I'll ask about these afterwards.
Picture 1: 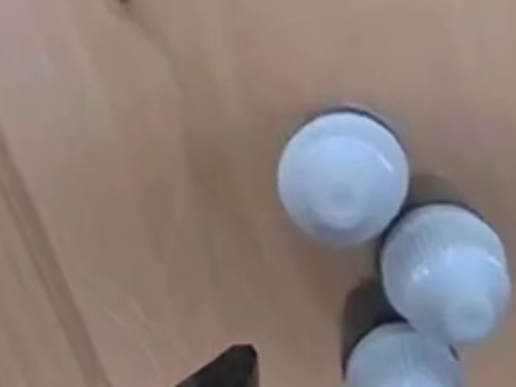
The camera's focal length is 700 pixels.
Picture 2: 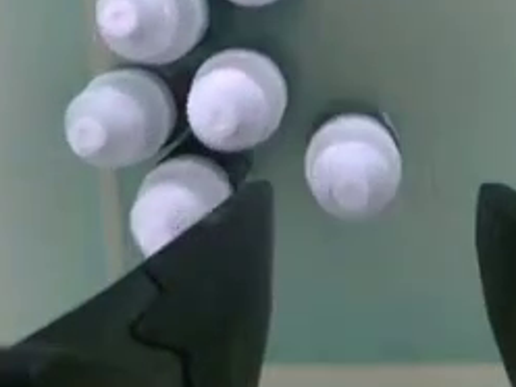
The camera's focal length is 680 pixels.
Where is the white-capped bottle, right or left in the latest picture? Left
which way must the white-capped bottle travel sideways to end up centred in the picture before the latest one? Left
